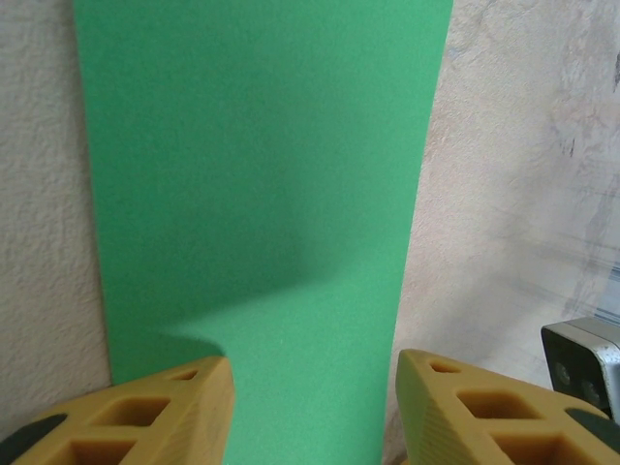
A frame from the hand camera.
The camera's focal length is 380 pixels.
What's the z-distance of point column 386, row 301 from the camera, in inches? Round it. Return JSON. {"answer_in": 5}
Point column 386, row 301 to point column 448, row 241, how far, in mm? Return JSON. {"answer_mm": 41}
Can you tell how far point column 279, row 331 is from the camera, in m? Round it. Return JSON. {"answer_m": 0.10}
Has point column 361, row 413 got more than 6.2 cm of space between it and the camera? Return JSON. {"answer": true}
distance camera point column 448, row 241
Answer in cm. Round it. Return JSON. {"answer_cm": 15}
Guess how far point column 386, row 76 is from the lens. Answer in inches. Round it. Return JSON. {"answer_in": 4}
